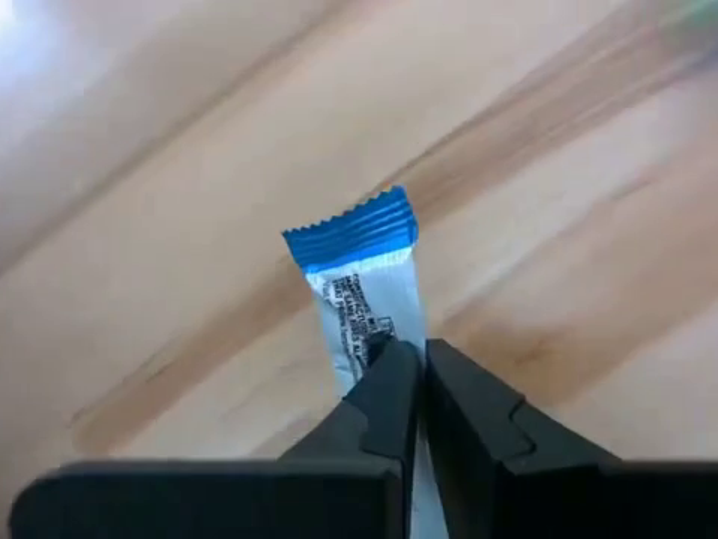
Prompt: The blue-and-white bar at column 368, row 294 is less than 230 mm from camera, true?
Response: yes

Prompt: Work out how far the surface at column 436, row 192 is from the camera's viewpoint.
Response: 149 mm

Prompt: Give me the range from the camera to the surface at column 78, row 162.
Response: 164 mm

Prompt: Where along the depth axis is the surface at column 293, row 330, counting from the camera?
Response: 154 mm

Prompt: How far from the camera would you say the surface at column 512, row 428 is?
Response: 64 mm

Prompt: At what distance from the camera does the surface at column 105, row 216 appear?
Response: 162 mm

Prompt: What depth does the camera see the surface at column 516, row 113 at?
Response: 147 mm

